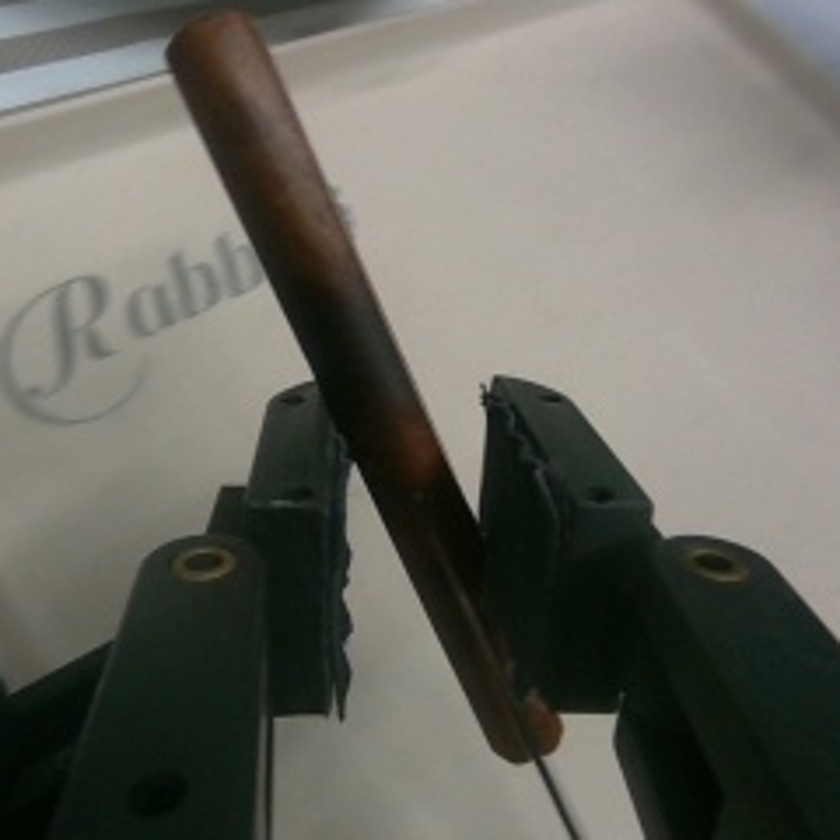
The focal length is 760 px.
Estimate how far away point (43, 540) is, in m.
0.141
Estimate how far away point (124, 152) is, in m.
0.188
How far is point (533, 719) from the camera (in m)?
0.099
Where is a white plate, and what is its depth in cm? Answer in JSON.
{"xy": [649, 232], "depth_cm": 25.2}
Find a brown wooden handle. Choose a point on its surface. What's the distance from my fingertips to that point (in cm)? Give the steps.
Where the fingertips would meet: at (408, 471), depth ≈ 11.4 cm
Brown wooden handle: at (222, 64), depth ≈ 8.0 cm
Ahead = object depth − fingertip depth = 8.0 − 11.4 = -3.4 cm
Right of the fingertips ≈ -2.2 cm
Down from the fingertips ≈ -4.5 cm
Straight-line distance = √(ahead² + right² + down²) = √((-3.4)² + (-2.2)² + (-4.5)²) = 6.1 cm
